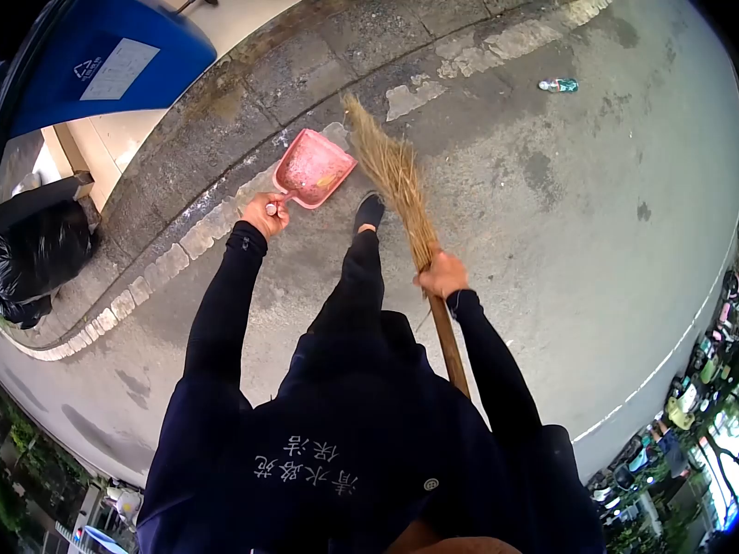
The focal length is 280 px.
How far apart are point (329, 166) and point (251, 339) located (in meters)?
1.02

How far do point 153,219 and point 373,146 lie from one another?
44.00 inches

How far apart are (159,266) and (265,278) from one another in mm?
658

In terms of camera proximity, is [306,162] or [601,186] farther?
[601,186]

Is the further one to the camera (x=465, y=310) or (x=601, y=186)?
(x=601, y=186)

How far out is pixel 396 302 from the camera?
1.36 metres

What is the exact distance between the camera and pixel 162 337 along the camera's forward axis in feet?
4.86

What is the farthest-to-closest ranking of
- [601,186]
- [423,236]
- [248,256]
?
[601,186], [423,236], [248,256]

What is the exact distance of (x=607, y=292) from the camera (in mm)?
1635

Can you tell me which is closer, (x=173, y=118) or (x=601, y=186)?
(x=173, y=118)

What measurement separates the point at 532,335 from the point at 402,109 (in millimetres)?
1572

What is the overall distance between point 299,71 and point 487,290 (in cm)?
133.2

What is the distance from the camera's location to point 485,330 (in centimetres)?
43.5

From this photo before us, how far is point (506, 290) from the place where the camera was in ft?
4.54

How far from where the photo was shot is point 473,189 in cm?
115.1

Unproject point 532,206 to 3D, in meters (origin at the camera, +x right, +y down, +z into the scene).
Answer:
(0.807, -0.354, 1.206)

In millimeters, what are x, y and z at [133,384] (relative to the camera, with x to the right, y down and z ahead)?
(-2148, 954, 1771)

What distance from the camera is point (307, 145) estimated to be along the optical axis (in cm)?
104.8

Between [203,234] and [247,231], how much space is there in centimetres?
100.4

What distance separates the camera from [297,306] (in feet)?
4.46

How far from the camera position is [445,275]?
1.615 feet

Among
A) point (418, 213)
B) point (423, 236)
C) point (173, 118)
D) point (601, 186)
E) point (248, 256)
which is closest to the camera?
point (248, 256)

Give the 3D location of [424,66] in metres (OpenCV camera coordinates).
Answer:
(0.234, -0.887, 0.929)
